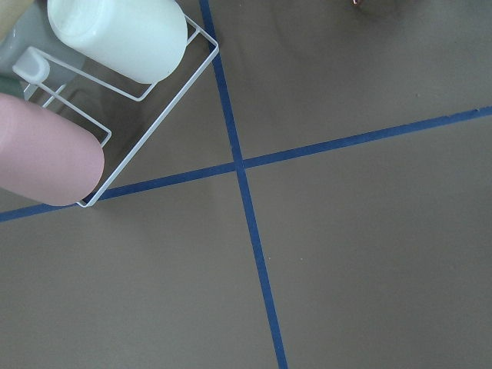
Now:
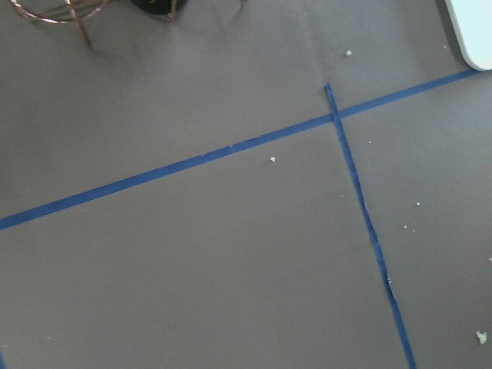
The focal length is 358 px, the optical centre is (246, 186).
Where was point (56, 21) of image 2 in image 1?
out of view
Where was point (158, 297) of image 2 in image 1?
[393, 244]
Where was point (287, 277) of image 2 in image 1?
out of view
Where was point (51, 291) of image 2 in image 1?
[304, 222]
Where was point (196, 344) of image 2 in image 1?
[422, 294]
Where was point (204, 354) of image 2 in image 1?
[428, 305]
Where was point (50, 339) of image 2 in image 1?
[299, 262]
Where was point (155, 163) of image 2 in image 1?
[404, 118]
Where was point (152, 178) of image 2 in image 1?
[400, 133]
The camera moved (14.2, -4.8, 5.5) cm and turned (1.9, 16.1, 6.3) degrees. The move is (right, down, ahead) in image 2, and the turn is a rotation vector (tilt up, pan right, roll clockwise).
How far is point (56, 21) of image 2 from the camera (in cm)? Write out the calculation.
Same point in image 1: out of view, so can't triangulate
Depth ≈ 34.5 cm
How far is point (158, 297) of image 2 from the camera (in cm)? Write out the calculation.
Same point in image 1: (393, 244)
Lens distortion: small
With the camera's turn undone = (393, 244) rotated by (-1.9, -16.1, -6.3) degrees = (291, 242)
Parallax in x = 291 − 158 = 133 px
Pixels from centre = 291 − 246 = 45 px
Depth = (focal length × move right − pixels from centre × move ahead) / parallax = (358 × 14.2 − 45 × 5.5) / 133 = (5083.6 − 247.5) / 133 = 4836.1 / 133 = 36.4 cm
